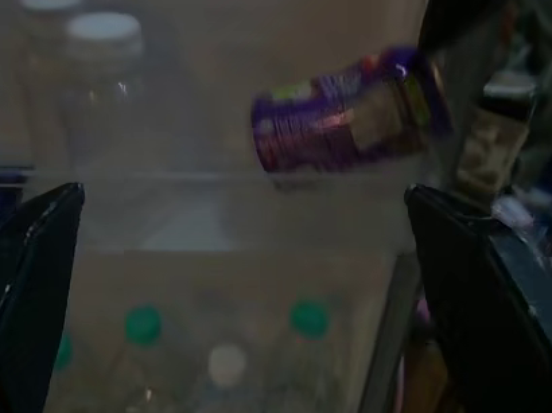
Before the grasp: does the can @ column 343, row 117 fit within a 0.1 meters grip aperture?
yep
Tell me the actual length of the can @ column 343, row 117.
0.093 meters
